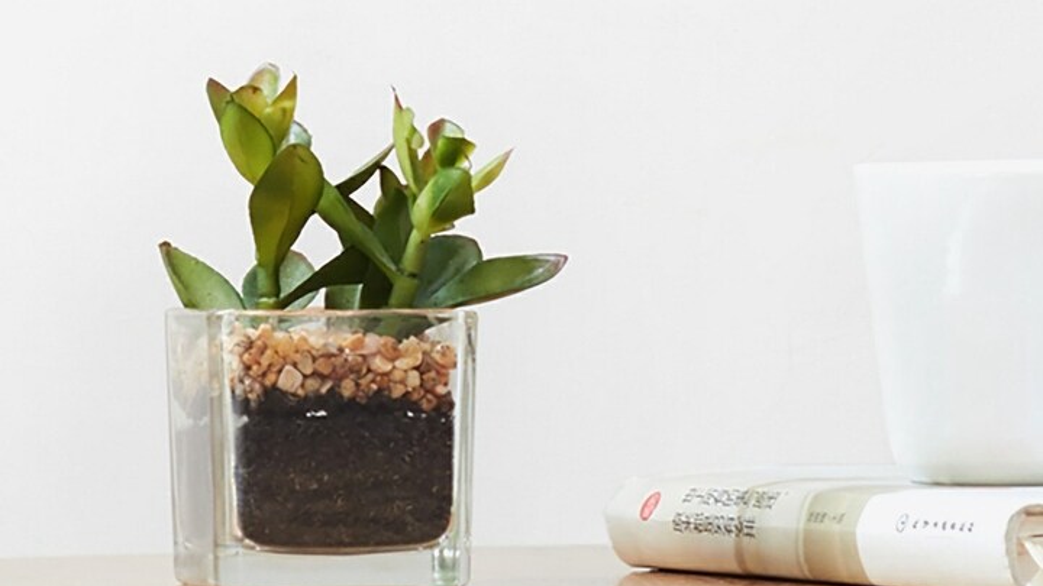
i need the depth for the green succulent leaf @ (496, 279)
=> ~102.1 centimeters
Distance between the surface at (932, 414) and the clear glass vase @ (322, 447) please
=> ~18.4 centimeters
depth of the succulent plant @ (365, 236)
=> ~102.5 centimeters
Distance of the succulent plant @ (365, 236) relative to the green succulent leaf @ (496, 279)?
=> ~3.8 centimeters
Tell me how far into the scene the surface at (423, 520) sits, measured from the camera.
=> ~101.1 centimeters
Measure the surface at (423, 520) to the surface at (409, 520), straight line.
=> ~0.5 centimeters
